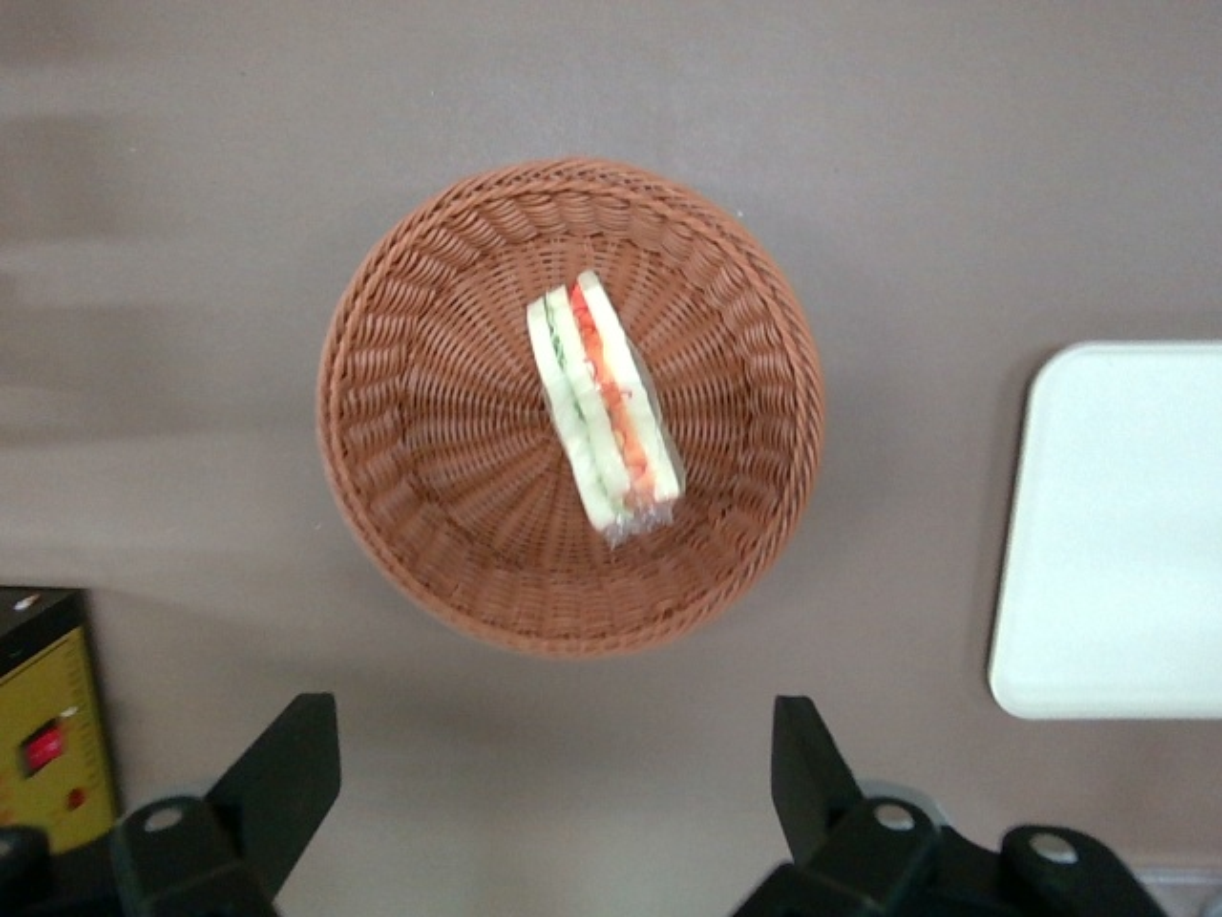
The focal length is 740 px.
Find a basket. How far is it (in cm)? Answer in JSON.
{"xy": [430, 518], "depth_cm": 48.4}
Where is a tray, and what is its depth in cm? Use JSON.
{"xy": [1117, 535], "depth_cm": 49.9}
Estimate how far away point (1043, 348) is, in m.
0.467
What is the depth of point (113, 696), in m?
0.541
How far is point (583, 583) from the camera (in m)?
0.495
